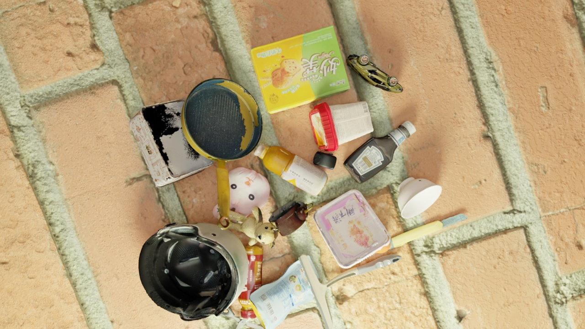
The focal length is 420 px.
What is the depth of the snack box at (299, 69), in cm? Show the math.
Edge pixels: (258, 82), (342, 57)
True size across the line of sight ≈ 21.3 cm
Apparent size = sqrt((342 - 258)^2 + (82 - 57)^2) = 88 px
Depth = focal length * true size / apparent size = 420 * 21.3 / 88 = 101.7 cm
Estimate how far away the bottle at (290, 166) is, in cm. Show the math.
Edge pixels: (255, 149), (324, 186)
True size across the line of sight ≈ 19.2 cm
Apparent size = sqrt((324 - 255)^2 + (186 - 149)^2) = 78 px
Depth = focal length * true size / apparent size = 420 * 19.2 / 78 = 103.4 cm
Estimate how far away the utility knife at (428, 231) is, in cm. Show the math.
Edge pixels: (389, 244), (463, 214)
True size across the line of sight ≈ 20.4 cm
Apparent size = sqrt((463 - 389)^2 + (244 - 214)^2) = 80 px
Depth = focal length * true size / apparent size = 420 * 20.4 / 80 = 107.1 cm
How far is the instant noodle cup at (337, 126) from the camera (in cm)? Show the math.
Edge pixels: (311, 127), (373, 127)
True size across the line of sight ≈ 14.9 cm
Apparent size = 373 - 311 = 62 px
Depth = focal length * true size / apparent size = 420 * 14.9 / 62 = 100.9 cm
